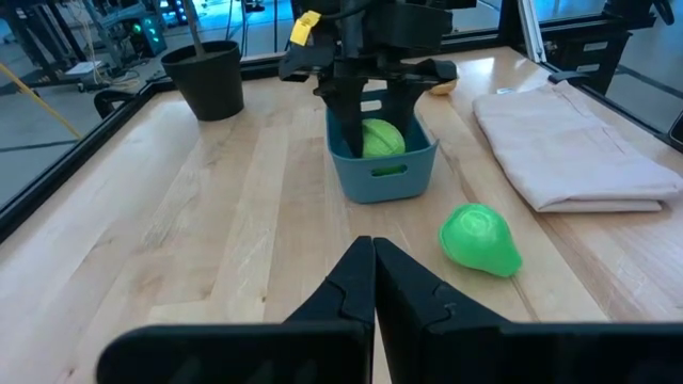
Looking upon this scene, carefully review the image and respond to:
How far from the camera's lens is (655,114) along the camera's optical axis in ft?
7.040

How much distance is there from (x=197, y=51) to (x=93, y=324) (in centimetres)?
42.9

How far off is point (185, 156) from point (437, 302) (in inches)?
19.03

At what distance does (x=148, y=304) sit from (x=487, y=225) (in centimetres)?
27.3

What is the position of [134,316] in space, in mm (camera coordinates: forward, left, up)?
(273, 167, -96)

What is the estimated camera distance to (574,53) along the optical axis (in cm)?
71.7

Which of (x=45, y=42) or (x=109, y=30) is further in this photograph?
(x=109, y=30)

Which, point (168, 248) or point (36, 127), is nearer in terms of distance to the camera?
point (168, 248)

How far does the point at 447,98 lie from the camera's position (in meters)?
0.528

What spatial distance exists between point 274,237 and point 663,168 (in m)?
0.360

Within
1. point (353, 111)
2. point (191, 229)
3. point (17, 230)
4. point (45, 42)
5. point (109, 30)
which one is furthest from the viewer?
point (109, 30)

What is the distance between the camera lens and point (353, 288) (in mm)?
72

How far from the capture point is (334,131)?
0.384 metres

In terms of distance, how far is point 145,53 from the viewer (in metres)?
4.400

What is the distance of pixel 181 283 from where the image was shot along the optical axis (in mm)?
294

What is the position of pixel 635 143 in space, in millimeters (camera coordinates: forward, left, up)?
(375, -320, 57)

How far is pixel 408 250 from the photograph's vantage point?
0.968ft

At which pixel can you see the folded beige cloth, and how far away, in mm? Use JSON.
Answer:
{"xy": [565, 144], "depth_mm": 368}
